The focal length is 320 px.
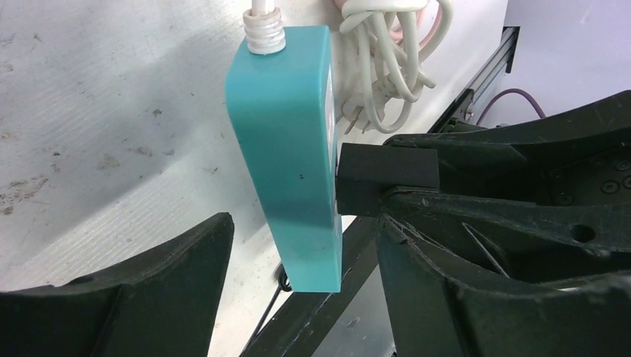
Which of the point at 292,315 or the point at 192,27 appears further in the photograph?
the point at 292,315

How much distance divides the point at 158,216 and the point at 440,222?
0.149 m

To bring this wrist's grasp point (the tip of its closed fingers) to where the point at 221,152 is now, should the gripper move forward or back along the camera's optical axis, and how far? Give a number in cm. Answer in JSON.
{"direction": "forward", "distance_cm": 4.6}

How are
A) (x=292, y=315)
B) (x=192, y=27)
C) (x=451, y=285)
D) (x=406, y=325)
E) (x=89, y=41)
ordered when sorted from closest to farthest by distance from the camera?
(x=451, y=285)
(x=406, y=325)
(x=89, y=41)
(x=192, y=27)
(x=292, y=315)

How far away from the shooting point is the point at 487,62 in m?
0.546

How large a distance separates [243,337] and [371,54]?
259 millimetres

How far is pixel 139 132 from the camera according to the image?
155 millimetres

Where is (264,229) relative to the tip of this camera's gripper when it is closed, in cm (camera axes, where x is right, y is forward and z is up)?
(-3.3, 10.2, -2.0)

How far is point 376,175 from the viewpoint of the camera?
15.5 cm

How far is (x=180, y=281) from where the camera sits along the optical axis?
9.2cm

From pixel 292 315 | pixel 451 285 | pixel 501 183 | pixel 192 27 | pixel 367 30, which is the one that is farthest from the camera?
pixel 292 315

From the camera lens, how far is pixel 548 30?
571mm

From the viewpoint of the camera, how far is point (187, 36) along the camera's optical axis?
156mm

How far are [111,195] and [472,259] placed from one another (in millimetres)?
183

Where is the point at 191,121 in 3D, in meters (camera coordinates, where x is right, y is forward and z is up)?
(-0.066, 0.174, 0.033)

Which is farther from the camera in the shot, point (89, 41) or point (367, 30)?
point (367, 30)

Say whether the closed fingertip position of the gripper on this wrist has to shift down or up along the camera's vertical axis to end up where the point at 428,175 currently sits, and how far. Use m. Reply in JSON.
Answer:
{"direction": "up", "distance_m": 0.020}

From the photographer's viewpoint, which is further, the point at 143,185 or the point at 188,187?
the point at 188,187

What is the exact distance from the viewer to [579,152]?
0.161m

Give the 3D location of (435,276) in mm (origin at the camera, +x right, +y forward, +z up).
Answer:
(29, 76, -22)

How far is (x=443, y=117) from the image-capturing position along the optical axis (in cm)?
47.5

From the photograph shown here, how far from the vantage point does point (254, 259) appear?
0.836 feet

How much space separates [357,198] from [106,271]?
0.111 meters

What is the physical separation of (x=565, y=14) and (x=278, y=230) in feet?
2.191

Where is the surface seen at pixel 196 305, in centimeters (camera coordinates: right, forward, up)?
(-3.8, 10.4, -4.0)

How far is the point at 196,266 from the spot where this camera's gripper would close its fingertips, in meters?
0.057

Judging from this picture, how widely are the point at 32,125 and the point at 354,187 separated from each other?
13.6cm
